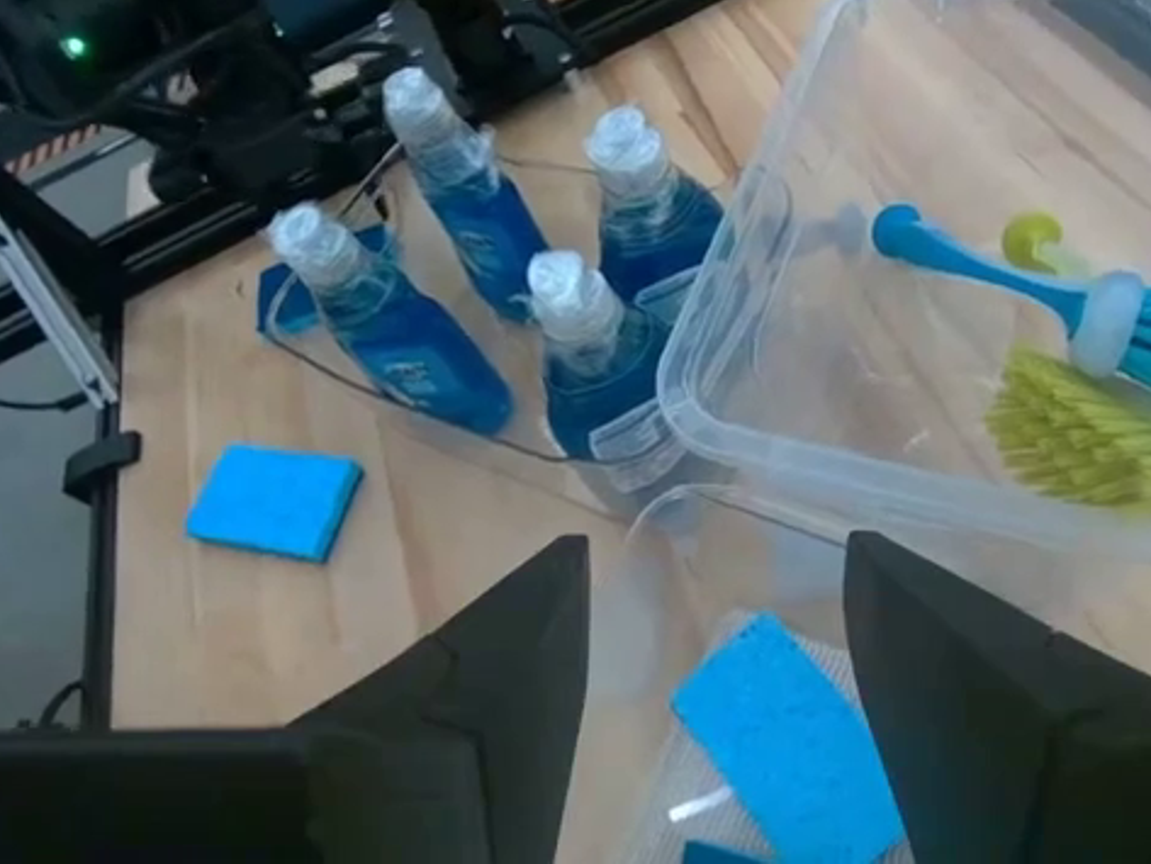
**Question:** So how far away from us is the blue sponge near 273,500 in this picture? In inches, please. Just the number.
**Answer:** 19.0

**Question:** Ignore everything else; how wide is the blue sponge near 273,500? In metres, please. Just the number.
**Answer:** 0.066

